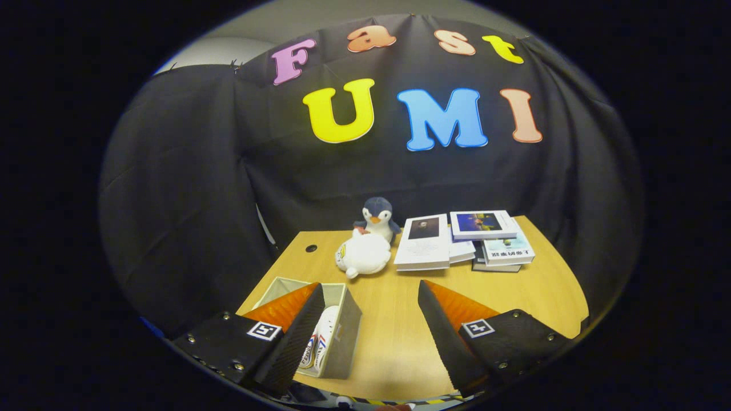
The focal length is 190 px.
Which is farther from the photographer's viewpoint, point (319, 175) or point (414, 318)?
point (319, 175)

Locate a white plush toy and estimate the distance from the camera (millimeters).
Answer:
(363, 254), 566 millimeters

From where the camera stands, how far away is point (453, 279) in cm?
50.1

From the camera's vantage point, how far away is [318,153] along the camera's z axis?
2.617 feet

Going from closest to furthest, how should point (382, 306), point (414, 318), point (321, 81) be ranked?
point (414, 318)
point (382, 306)
point (321, 81)

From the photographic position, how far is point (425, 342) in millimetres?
333

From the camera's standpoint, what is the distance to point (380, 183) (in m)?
0.83

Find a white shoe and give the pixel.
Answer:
[320, 342]

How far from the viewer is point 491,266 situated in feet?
1.54

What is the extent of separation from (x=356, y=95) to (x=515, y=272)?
967mm

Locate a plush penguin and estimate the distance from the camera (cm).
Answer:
(377, 218), 63.6 cm

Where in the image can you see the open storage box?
(342, 337)

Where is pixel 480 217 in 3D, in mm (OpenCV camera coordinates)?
(416, 21, 626)

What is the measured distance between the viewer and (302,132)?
0.76 metres

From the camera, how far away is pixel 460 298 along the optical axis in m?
0.11

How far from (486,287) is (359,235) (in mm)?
460

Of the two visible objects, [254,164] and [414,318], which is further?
[254,164]

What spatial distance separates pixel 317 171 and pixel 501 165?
856 millimetres

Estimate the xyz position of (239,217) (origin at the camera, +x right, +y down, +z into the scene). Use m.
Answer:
(-0.722, 0.031, 0.846)

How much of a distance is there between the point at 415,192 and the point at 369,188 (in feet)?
0.69

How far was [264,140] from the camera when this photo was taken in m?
0.79

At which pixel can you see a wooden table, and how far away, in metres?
[400,337], 0.366 metres
